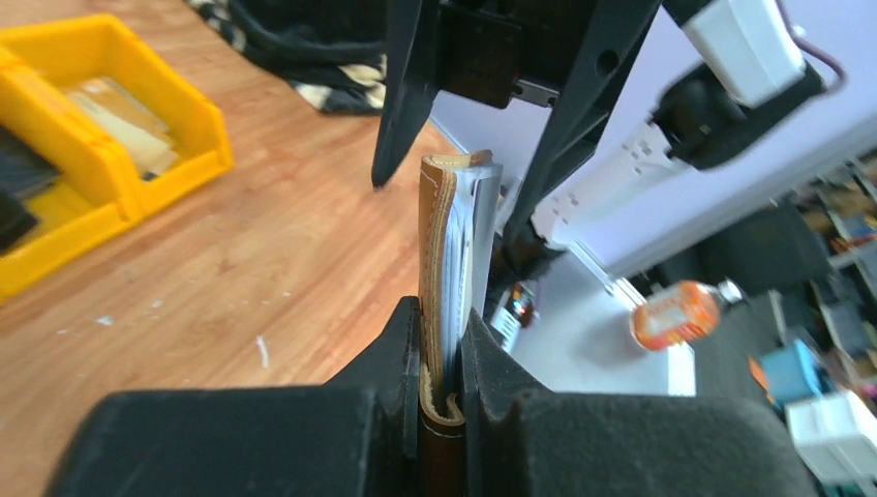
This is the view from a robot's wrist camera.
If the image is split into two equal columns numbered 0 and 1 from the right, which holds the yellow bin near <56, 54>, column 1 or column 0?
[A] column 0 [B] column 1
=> B
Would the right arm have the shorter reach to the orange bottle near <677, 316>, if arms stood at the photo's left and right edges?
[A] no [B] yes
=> B
